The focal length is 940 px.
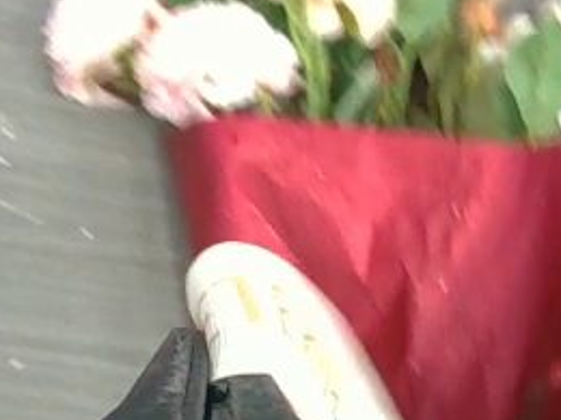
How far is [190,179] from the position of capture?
43.8 centimetres

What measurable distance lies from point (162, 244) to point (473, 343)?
6.42 inches

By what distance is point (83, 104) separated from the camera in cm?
48.1

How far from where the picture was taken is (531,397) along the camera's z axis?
1.516ft

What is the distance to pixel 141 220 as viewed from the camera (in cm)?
47.3

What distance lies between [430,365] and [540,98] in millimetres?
156

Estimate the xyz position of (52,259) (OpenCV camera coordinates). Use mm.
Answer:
(-112, 25, 453)

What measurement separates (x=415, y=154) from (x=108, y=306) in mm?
167

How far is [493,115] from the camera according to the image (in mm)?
498

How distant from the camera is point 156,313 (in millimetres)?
462

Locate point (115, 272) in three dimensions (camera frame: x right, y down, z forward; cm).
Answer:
(-8.3, 3.1, 46.1)

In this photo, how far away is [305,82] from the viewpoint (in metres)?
0.47

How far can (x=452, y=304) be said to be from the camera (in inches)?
18.47

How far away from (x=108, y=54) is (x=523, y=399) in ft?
0.86

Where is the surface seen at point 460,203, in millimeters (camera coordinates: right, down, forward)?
(88, -3, 467)

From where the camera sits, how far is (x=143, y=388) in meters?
0.12
